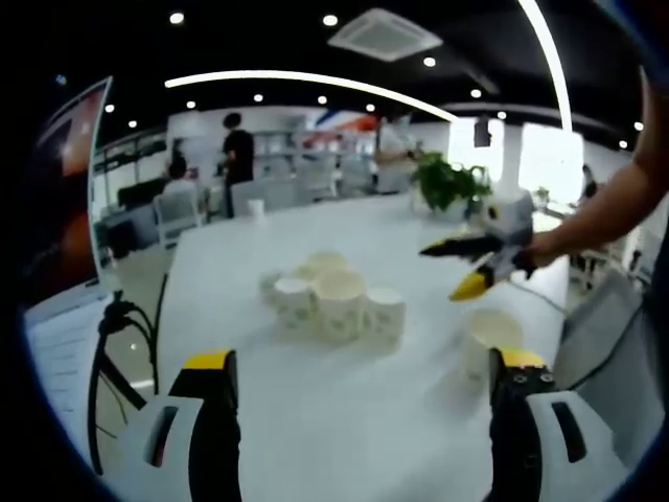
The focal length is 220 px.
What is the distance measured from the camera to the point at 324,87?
4222 millimetres

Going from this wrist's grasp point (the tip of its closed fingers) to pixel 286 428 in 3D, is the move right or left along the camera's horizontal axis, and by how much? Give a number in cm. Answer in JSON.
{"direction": "left", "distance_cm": 7.1}

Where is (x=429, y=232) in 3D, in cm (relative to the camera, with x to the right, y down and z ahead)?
(27.3, -9.1, 78.9)

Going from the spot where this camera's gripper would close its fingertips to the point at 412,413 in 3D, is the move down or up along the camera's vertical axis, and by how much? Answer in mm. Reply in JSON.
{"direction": "down", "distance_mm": 125}

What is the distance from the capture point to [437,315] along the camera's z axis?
363mm

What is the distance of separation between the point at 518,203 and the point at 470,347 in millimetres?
207

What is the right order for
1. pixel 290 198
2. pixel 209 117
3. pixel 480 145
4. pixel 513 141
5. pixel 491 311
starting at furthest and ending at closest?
pixel 513 141
pixel 209 117
pixel 480 145
pixel 290 198
pixel 491 311

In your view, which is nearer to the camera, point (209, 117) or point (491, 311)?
point (491, 311)

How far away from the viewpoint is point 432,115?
504.2 cm

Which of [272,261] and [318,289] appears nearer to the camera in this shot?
[318,289]

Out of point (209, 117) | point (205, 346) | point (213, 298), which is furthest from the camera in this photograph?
point (209, 117)

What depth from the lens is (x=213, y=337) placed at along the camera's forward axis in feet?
0.953

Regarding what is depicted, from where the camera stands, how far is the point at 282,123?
4201 millimetres

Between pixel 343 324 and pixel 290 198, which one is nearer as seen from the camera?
pixel 343 324

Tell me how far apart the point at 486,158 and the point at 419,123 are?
89.85 inches

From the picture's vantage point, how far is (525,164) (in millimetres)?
3582

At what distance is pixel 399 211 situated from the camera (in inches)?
42.80

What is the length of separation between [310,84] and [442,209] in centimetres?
519.2

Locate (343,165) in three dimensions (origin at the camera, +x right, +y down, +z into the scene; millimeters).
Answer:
(-159, -1242, 2847)

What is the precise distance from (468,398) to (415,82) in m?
4.993

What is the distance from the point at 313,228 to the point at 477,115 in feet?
18.491

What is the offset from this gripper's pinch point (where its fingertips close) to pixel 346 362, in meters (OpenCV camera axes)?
(-0.009, 0.089, 0.150)

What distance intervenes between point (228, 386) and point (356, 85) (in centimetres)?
456.2

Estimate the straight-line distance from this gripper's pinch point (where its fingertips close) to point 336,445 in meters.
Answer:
0.146

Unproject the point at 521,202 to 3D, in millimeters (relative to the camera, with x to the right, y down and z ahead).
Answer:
(233, -77, 242)

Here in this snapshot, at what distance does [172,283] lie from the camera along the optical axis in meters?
0.418

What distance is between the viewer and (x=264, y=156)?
427.4 centimetres
